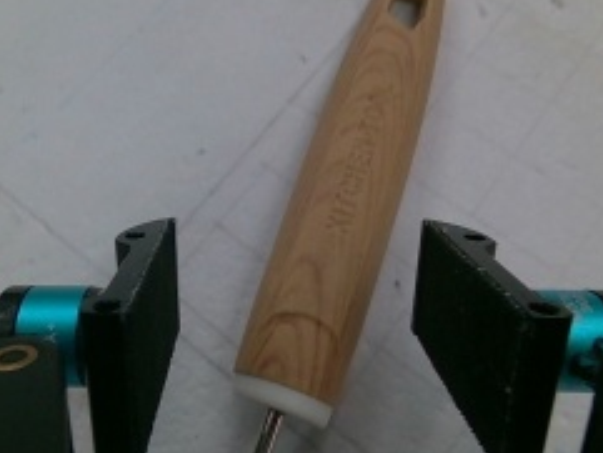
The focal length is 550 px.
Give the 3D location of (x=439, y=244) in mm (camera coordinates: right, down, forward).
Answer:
(23, 3, 94)

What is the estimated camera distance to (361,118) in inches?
5.00

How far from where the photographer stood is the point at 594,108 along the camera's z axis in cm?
14.9

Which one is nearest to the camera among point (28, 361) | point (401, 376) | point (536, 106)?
point (28, 361)

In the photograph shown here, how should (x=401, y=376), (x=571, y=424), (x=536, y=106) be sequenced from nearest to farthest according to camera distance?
(x=571, y=424), (x=401, y=376), (x=536, y=106)

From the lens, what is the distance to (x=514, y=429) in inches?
2.97

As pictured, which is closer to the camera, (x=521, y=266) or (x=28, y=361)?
(x=28, y=361)

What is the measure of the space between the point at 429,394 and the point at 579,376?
0.163 feet

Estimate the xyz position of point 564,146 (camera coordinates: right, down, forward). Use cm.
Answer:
(6.6, -2.0, 14.5)

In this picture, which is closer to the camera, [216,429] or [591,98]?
[216,429]

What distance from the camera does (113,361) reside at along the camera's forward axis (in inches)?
2.75

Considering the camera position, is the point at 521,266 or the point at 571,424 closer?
the point at 571,424

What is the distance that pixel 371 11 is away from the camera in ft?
0.47

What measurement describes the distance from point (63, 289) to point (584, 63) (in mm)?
144

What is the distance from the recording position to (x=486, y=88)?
0.15 metres

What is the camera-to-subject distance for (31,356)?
62 mm

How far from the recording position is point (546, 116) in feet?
0.48

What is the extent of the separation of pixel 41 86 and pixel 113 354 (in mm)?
109

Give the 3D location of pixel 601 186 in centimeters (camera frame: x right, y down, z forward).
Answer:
(7.3, -1.0, 14.1)

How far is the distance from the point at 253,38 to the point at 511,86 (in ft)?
0.23

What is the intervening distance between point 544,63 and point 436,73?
0.094ft

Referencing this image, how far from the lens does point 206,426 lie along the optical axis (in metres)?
0.12

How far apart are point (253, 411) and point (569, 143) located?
0.10 m
